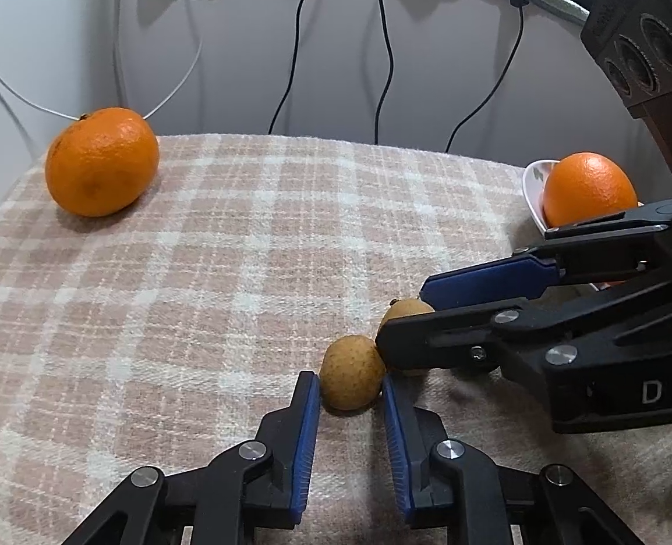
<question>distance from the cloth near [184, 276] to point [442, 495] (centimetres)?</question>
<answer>From the cloth near [184, 276] to point [442, 495] it is 14.0 cm.</answer>
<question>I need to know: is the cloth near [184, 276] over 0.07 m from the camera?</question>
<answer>yes</answer>
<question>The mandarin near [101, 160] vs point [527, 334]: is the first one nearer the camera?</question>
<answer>no</answer>
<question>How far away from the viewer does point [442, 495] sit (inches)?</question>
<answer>Along the camera's viewing axis, point [442, 495] is 2.6 in out.</answer>
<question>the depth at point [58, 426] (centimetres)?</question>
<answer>Point [58, 426] appears at a camera distance of 9.8 cm.</answer>
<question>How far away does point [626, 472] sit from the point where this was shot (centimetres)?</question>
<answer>Point [626, 472] lies at roughly 10.8 cm from the camera.</answer>
